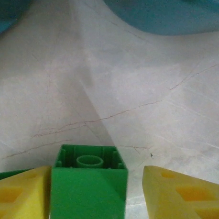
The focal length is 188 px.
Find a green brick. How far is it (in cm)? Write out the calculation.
Pixel: (88, 185)
Opposite edges: (51, 181), (126, 184)
Size in the image = sqrt((126 - 51)^2 + (184 - 181)^2) = 75 px
Real size: about 3.1 cm
Depth = focal length * real size / size in the image = 188 * 3.1 / 75 = 7.8 cm
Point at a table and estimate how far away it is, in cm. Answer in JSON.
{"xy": [147, 100], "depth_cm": 10.7}
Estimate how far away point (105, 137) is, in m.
0.107
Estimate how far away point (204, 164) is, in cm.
11.3
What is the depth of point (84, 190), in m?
0.077
